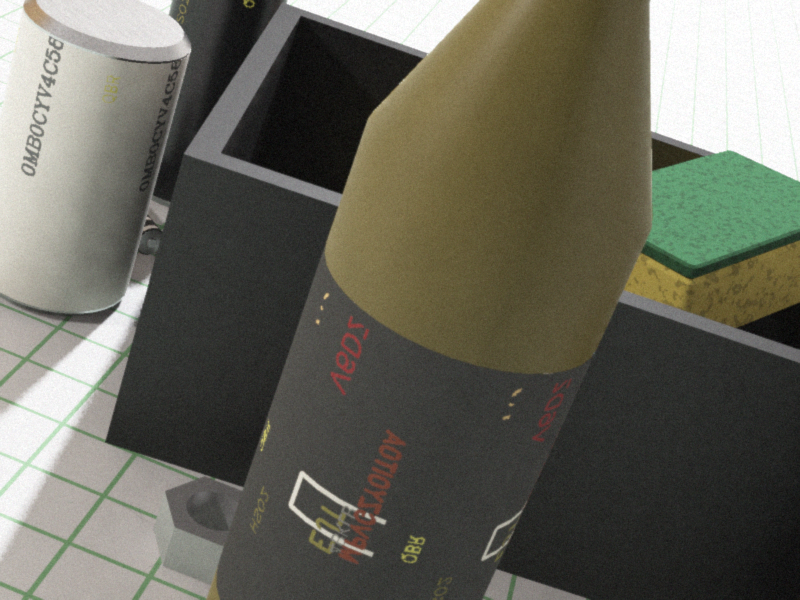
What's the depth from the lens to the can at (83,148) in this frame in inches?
Around 20.8 inches

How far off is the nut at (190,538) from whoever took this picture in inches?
Around 17.8 inches

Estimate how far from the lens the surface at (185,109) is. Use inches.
Around 26.0 inches

